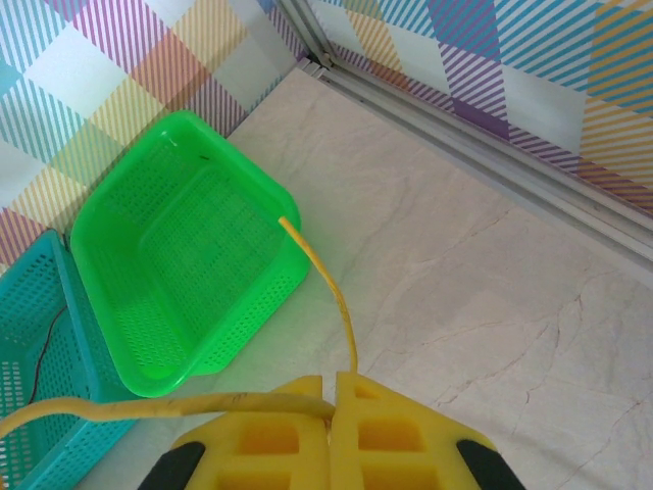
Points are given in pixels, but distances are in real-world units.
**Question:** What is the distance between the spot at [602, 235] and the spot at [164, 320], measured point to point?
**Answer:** about 51.2 centimeters

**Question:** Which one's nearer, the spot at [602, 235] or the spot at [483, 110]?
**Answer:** the spot at [602, 235]

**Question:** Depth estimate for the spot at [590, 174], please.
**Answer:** about 40.9 centimeters

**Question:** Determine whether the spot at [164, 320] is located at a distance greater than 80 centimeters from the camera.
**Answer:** no

